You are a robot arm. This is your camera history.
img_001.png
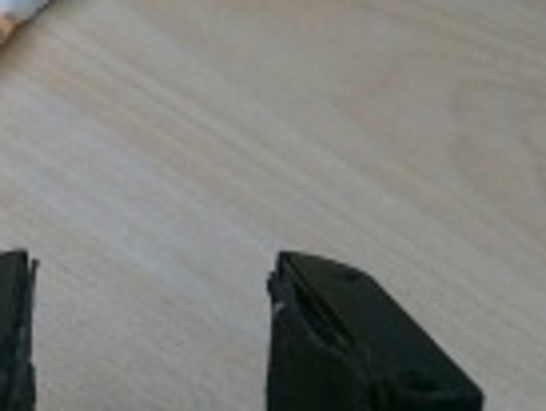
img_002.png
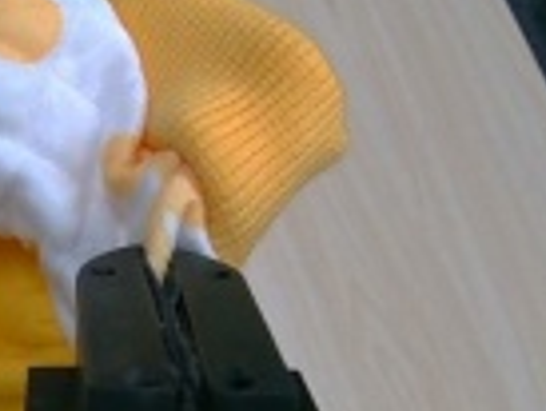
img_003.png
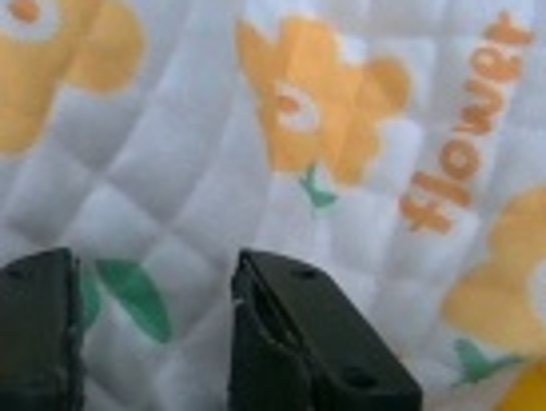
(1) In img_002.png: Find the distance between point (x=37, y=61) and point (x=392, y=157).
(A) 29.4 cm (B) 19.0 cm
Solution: (A)
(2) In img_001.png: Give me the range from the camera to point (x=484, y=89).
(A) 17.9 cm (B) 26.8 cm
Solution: (A)
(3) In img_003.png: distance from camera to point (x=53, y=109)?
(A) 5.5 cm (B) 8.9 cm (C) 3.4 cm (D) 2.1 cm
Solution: (B)
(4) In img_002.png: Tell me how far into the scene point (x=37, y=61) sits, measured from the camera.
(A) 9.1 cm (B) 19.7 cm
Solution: (A)
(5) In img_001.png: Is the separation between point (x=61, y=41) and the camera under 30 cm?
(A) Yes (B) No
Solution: (A)
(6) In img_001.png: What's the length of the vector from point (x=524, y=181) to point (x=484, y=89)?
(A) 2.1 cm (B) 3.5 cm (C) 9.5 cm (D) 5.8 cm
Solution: (A)
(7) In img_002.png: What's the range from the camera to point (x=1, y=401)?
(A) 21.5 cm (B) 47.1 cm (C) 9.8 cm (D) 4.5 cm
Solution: (C)
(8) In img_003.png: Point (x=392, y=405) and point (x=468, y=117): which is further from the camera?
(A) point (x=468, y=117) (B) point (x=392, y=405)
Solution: (A)
